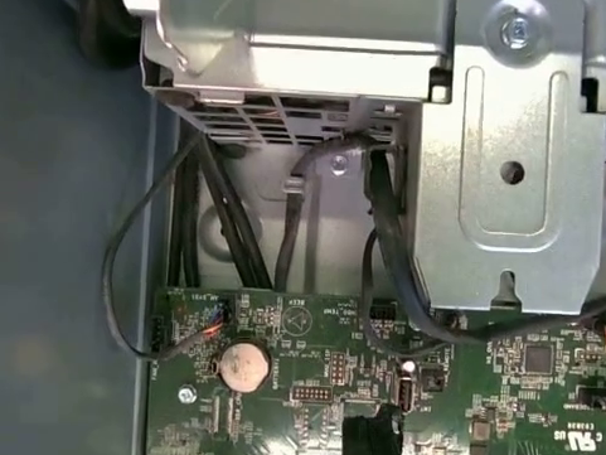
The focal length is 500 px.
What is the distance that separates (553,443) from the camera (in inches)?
8.06

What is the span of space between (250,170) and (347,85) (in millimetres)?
107

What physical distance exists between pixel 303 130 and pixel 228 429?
0.421ft

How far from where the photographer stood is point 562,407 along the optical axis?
0.671 feet

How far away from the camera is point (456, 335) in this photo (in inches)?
6.59

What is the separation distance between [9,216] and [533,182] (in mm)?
129

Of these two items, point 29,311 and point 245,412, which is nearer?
point 29,311

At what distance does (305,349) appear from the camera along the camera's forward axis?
8.33 inches

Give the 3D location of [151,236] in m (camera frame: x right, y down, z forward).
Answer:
(-0.063, 0.004, 0.216)

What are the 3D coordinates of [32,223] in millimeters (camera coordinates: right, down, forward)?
(-69, -1, 131)

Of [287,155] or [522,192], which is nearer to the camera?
[522,192]

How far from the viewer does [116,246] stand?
6.94 inches

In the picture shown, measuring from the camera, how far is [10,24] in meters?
0.123

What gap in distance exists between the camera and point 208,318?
0.214 m

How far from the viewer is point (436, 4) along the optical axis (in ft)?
0.417

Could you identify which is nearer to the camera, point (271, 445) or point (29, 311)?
point (29, 311)

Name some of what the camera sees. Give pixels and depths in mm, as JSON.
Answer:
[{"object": "metal drive cage", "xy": [509, 158], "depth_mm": 125}]

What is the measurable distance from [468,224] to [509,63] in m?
0.043
